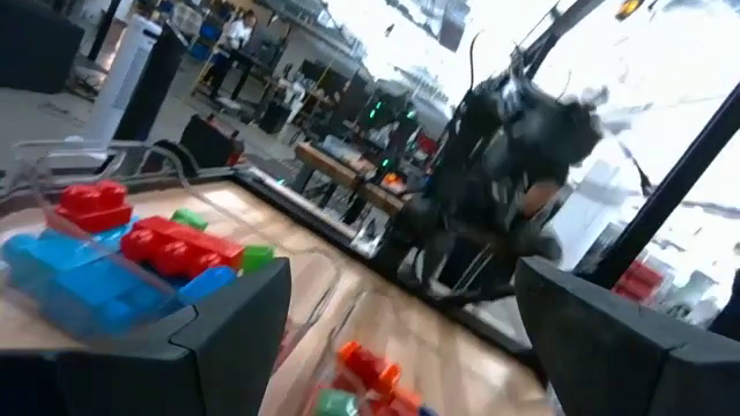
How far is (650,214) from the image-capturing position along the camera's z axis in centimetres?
67.5

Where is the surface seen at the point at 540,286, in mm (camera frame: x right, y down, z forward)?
(42, 18, 92)

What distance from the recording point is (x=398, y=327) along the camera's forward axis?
1.970ft

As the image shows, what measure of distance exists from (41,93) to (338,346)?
374.3 cm

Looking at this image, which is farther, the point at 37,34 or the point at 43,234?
the point at 37,34

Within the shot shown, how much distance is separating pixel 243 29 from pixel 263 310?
19.402 feet

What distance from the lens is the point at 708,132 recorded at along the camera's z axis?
641 mm

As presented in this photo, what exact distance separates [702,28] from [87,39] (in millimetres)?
5975

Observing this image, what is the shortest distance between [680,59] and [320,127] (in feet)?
13.251

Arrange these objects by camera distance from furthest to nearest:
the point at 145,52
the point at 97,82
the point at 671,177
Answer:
the point at 97,82 > the point at 145,52 > the point at 671,177

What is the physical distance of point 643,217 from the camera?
2.226 feet

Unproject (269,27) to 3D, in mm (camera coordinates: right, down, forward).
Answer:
(-1427, -2574, 5194)

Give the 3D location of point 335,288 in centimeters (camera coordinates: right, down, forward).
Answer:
(-5.9, 12.4, 60.7)

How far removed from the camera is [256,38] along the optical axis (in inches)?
205.67

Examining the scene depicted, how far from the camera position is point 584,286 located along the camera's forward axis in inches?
3.36

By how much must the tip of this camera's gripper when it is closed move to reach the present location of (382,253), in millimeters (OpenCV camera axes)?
(10, 67, 658)

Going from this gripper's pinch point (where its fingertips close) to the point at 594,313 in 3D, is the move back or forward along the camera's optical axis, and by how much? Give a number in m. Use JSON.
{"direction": "back", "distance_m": 0.035}

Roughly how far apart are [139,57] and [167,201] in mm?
2339

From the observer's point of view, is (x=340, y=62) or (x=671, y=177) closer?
(x=671, y=177)

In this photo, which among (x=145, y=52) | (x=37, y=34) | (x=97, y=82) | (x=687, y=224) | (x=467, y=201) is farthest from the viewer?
(x=687, y=224)

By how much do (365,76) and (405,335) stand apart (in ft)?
16.432

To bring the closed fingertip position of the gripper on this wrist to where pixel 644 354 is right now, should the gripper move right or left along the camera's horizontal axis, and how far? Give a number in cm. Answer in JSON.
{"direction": "right", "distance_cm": 3.6}

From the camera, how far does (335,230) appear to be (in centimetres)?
82.6

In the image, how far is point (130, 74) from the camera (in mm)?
2362

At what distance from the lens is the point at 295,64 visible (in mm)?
5250

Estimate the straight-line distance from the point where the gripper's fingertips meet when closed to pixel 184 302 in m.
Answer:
0.206

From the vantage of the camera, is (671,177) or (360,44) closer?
(671,177)
